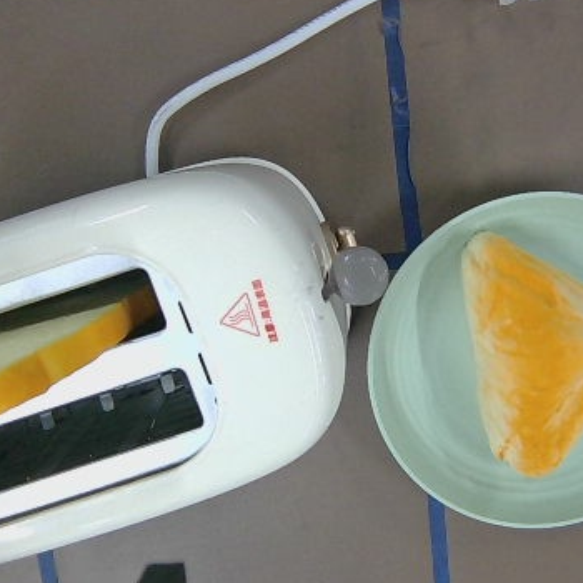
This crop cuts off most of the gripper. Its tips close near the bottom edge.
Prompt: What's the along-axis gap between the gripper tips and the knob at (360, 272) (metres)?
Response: Approx. 0.16 m.

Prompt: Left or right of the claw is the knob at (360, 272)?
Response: Left.

